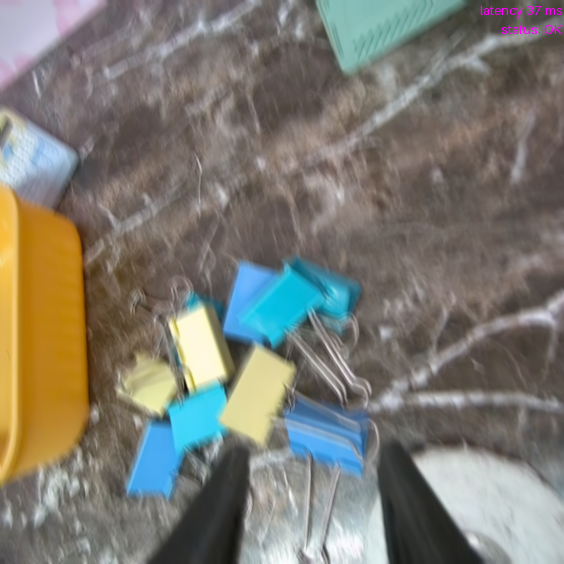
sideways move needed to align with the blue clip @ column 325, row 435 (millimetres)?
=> 9 millimetres to the right.
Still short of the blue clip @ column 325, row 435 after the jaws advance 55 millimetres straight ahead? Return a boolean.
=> True
